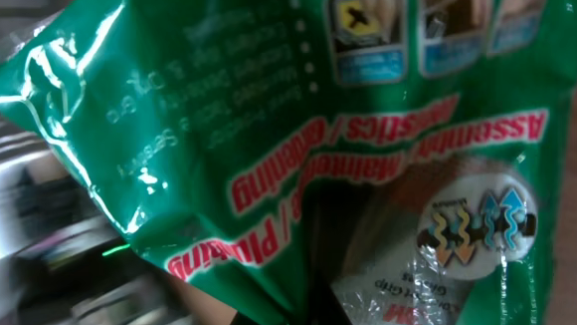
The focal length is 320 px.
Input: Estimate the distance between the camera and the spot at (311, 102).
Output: 8.4 centimeters
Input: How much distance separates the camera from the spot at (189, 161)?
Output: 6.4 centimeters
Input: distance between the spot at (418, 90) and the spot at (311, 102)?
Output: 2.7 centimeters
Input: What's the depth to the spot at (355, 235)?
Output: 9.5 centimeters
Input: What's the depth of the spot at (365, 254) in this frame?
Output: 9.5 centimeters
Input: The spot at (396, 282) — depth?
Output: 9.3 centimeters
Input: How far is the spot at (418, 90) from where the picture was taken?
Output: 8.2 centimeters
